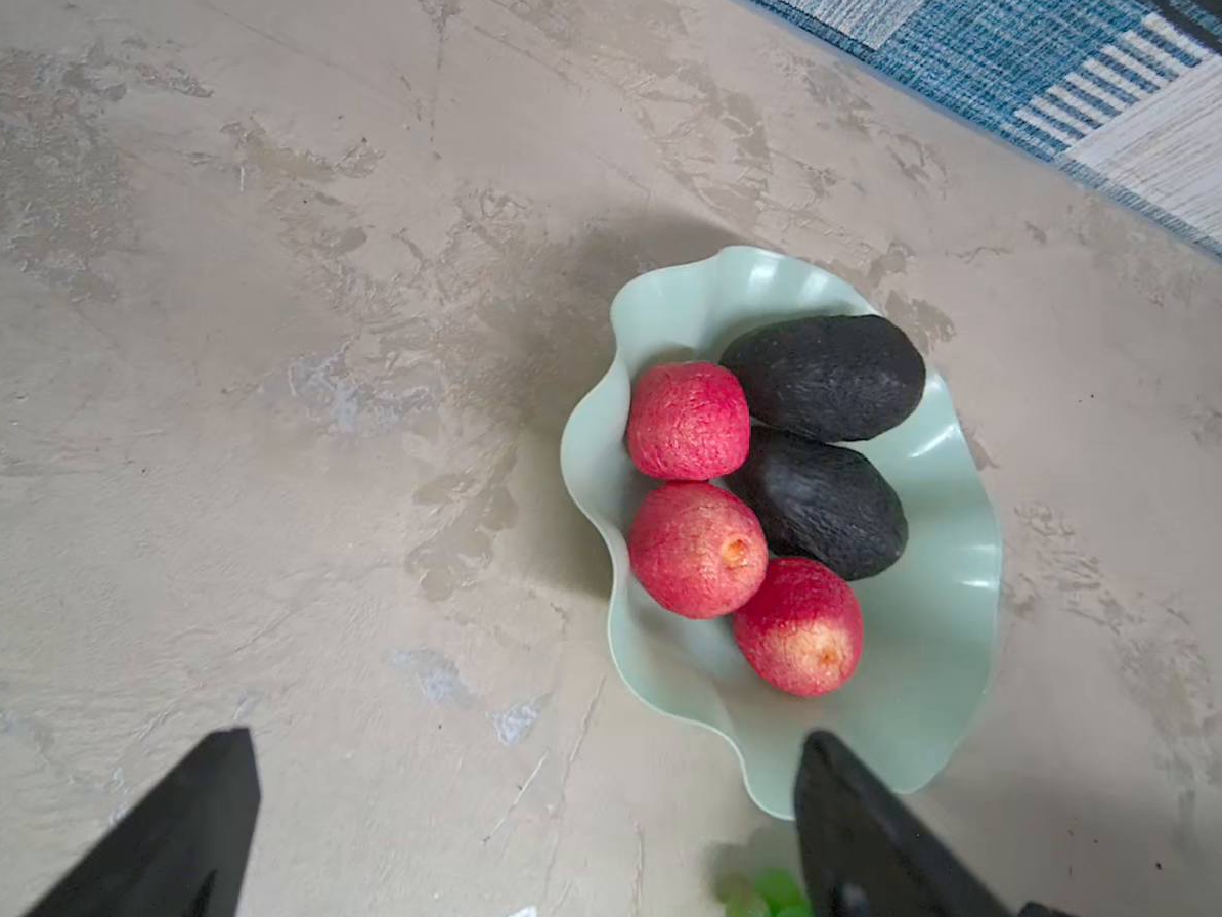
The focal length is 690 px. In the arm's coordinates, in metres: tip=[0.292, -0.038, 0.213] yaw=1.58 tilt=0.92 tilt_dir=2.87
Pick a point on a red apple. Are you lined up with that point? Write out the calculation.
Red apple: at (698, 556)
Spot straight below the gripper: (336, 724)
Error right in the picture ≈ 0.137 m
Error up in the picture ≈ 0.059 m
Picture right, in the arm's axes = (cos(yaw), sin(yaw)) = (cos(1.58), sin(1.58)) = (-0.009, 1.000)
Picture up, in the arm's axes = (-sin(yaw), cos(yaw)) = (-1.000, -0.009)
Move = error right * picture right + error up * picture up = 0.137 * (-0.009, 1.000) + 0.059 * (-1.000, -0.009) = (-0.060, 0.136) m
New position = tip + move = (0.292, -0.038) + (-0.060, 0.136) = (0.232, 0.098) m
Length of the move = sqrt((-0.060)^2 + 0.136^2) = 0.149 m
Lined up (within 0.02 m)? 0.149 >= 0.02, so no
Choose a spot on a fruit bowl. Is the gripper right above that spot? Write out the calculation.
Fruit bowl: at (903, 709)
Spot straight below the gripper: (336, 724)
Error right in the picture ≈ 0.248 m
Error up in the picture ≈ 0.003 m
Picture right, in the arm's axes = (cos(yaw), sin(yaw)) = (cos(1.58), sin(1.58)) = (-0.009, 1.000)
Picture up, in the arm's axes = (-sin(yaw), cos(yaw)) = (-1.000, -0.009)
Move = error right * picture right + error up * picture up = 0.248 * (-0.009, 1.000) + 0.003 * (-1.000, -0.009) = (-0.005, 0.248) m
New position = tip + move = (0.292, -0.038) + (-0.005, 0.248) = (0.287, 0.210) m
Length of the move = sqrt((-0.005)^2 + 0.248^2) = 0.248 m
Lined up (within 0.02 m)? 0.248 >= 0.02, so no
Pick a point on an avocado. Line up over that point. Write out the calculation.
Avocado: at (828, 372)
Spot straight below the gripper: (336, 724)
Error right in the picture ≈ 0.200 m
Error up in the picture ≈ 0.138 m
Picture right, in the arm's axes = (cos(yaw), sin(yaw)) = (cos(1.58), sin(1.58)) = (-0.009, 1.000)
Picture up, in the arm's axes = (-sin(yaw), cos(yaw)) = (-1.000, -0.009)
Move = error right * picture right + error up * picture up = 0.200 * (-0.009, 1.000) + 0.138 * (-1.000, -0.009) = (-0.140, 0.199) m
New position = tip + move = (0.292, -0.038) + (-0.140, 0.199) = (0.152, 0.161) m
Length of the move = sqrt((-0.140)^2 + 0.199^2) = 0.243 m
Lined up before the move (within 0.02 m)? 0.243 >= 0.02, so no
